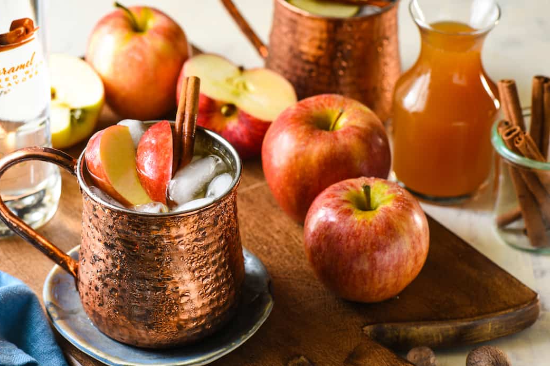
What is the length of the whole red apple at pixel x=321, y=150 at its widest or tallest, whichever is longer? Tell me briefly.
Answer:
I make the whole red apple at pixel x=321, y=150 about 3.0 inches.
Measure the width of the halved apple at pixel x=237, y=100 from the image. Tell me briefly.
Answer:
Just about 2.8 inches.
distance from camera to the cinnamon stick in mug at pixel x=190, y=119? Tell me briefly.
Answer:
I'd say 26.4 inches.
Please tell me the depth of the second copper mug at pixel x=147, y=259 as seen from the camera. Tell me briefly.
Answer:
Approximately 25.4 inches.
